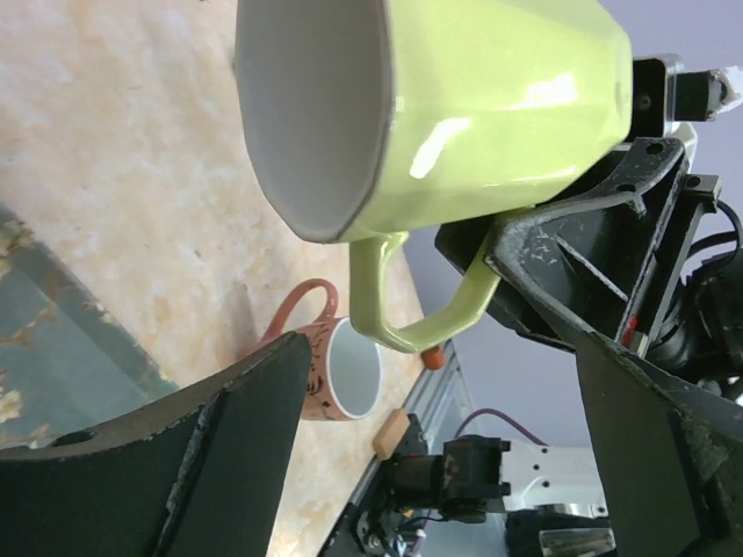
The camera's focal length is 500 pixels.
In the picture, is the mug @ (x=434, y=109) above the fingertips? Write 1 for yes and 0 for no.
1
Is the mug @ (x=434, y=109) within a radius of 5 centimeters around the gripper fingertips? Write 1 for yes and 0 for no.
0
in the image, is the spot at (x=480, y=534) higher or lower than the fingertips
lower
